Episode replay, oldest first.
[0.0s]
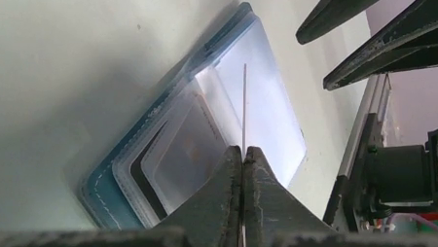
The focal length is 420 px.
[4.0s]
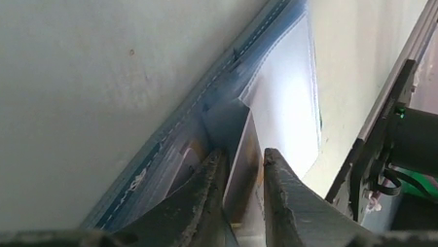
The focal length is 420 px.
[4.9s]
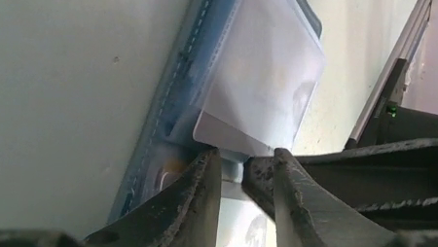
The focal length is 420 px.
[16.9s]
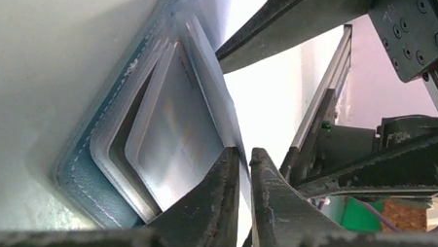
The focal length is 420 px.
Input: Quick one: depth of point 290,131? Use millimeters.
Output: That's 385 millimetres.
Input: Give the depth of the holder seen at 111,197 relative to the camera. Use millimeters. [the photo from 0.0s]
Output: Depth: 142 millimetres.
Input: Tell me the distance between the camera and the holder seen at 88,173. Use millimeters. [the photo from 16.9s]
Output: Close to 129 millimetres.
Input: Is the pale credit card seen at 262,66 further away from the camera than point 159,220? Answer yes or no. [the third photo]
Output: Yes
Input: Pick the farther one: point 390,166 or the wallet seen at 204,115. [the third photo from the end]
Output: point 390,166
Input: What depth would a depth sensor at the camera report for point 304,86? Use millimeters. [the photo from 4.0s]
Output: It's roughly 180 millimetres from the lens.
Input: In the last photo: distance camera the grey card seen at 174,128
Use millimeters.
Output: That's 164 millimetres.
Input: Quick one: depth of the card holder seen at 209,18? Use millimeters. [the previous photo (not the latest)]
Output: Its depth is about 124 millimetres.
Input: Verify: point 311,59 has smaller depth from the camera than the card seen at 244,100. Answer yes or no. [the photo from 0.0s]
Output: No
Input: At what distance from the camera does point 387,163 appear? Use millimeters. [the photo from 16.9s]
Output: Approximately 132 millimetres.
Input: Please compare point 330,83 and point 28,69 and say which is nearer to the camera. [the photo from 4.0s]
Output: Point 28,69, I think.
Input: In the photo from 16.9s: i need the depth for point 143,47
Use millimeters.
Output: 150 millimetres.
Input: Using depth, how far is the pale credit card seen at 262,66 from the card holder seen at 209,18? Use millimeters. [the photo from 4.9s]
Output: About 35 millimetres, straight-line.
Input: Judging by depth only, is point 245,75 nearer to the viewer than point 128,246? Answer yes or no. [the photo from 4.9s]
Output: No
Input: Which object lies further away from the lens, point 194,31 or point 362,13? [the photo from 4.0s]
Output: It would be point 362,13.
